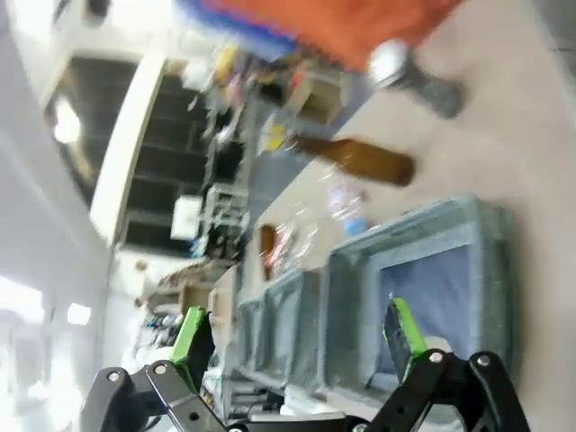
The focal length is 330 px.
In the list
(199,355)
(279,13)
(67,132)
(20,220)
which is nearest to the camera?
(199,355)

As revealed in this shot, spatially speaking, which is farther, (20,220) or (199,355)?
(20,220)

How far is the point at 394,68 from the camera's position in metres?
0.328

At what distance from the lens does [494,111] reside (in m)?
0.328

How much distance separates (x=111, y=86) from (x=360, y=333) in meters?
5.504

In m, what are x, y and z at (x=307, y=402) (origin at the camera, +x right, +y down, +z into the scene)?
(0.041, 0.403, 0.660)

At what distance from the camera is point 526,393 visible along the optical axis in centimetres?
22.8

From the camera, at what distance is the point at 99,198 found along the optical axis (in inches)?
191.02

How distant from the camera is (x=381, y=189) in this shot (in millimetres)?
549

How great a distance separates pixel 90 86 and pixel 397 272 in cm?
554.7

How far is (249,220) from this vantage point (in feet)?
17.632

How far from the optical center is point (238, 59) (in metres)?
2.238

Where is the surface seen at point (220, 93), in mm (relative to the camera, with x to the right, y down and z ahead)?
(-566, -1069, 2500)

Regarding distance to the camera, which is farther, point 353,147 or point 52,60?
point 52,60

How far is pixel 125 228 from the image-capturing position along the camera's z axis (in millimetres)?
5567

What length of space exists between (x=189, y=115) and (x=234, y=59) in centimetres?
401.1

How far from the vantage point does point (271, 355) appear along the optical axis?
781 millimetres

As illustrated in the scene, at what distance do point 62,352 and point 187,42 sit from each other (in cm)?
465.1

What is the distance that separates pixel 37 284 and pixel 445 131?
3.620 m

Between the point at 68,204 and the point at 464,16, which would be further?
the point at 68,204

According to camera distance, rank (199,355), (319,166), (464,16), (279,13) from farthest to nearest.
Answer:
(319,166) → (279,13) → (464,16) → (199,355)

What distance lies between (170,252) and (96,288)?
157.8cm

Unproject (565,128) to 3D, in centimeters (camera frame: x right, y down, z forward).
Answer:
(27.7, -9.5, 23.3)
